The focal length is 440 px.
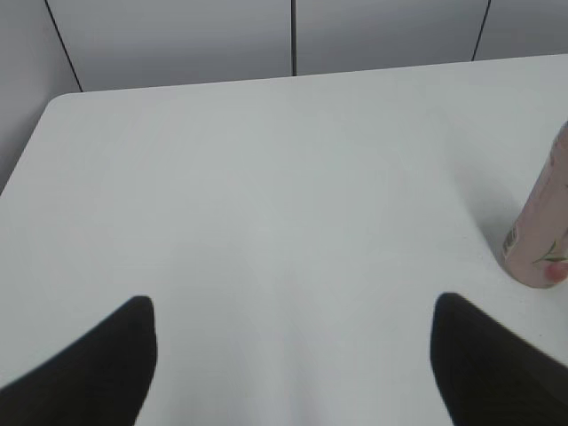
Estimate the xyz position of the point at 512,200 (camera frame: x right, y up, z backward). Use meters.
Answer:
(0.240, -0.002, -0.462)

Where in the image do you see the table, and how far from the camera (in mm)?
(266, 194), 481 mm

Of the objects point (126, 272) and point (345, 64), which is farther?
point (345, 64)

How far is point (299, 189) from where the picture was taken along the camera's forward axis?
48.6 cm

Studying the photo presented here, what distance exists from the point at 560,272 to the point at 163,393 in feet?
1.111

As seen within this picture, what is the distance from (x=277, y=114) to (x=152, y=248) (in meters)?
0.258

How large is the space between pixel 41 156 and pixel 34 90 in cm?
12.7

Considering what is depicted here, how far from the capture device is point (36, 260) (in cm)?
42.8

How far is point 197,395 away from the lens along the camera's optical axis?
1.092 feet

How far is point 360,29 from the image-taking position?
701 mm

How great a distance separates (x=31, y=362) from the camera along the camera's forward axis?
0.358 meters

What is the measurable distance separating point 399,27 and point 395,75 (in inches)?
4.23

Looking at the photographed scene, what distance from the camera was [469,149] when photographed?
1.711ft

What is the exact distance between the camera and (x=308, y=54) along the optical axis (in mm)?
720

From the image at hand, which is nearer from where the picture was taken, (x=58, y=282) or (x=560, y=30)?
(x=58, y=282)

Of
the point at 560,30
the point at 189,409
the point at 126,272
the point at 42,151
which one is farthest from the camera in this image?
the point at 560,30

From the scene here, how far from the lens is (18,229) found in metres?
0.458

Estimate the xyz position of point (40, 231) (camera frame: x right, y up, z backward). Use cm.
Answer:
(-25.2, -3.4, -45.5)
